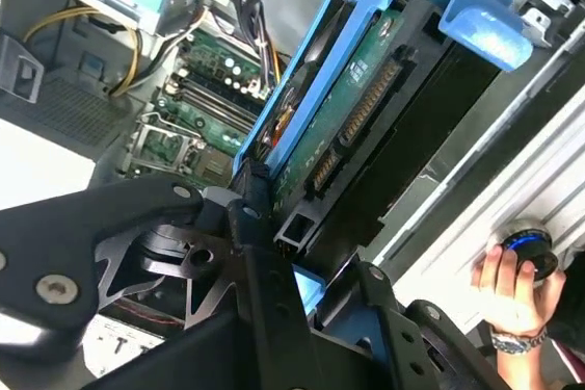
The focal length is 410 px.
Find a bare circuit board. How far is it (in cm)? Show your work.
Position in the image: (359, 88)
Edges: (296, 189), (403, 18)
Span in the image = √((403 - 296)² + (189 - 18)²) = 202 px
True span ≈ 4.9 cm
Distance = focal length × true span / span in the image = 410 × 4.9 / 202 = 9.9 cm
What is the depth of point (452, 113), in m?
0.097
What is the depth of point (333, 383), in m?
0.079
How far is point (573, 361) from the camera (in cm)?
94.2
